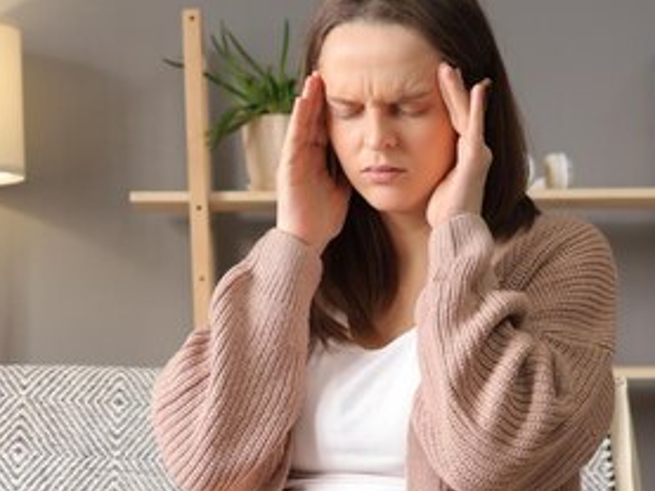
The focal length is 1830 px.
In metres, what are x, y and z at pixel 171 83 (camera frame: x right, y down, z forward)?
(-0.31, -0.32, 3.65)

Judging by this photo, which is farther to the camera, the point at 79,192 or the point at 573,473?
the point at 79,192

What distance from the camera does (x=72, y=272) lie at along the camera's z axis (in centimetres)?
361

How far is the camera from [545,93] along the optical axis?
3699mm

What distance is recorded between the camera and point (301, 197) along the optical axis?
1918 millimetres

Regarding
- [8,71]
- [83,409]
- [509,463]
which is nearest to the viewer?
[509,463]

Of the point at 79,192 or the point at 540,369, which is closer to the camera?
the point at 540,369

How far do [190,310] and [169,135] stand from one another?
350 millimetres

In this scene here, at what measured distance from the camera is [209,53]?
3.63 metres

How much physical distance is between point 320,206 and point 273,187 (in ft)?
4.83

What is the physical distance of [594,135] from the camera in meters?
3.71

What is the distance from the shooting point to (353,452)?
1.82 m

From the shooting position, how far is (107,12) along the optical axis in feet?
12.0

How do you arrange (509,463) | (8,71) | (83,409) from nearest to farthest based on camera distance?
(509,463)
(83,409)
(8,71)

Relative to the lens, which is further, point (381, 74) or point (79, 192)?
point (79, 192)

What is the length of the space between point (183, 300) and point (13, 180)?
0.45 m

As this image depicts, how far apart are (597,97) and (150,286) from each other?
0.97 m

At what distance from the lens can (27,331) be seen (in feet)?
11.8

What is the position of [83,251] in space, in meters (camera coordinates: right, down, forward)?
(-0.48, 0.01, 3.61)

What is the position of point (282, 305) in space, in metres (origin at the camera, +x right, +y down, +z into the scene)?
(-0.05, 0.06, 1.85)

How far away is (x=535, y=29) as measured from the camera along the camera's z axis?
370 cm

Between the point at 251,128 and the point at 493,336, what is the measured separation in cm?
175

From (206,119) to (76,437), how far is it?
43.8 inches
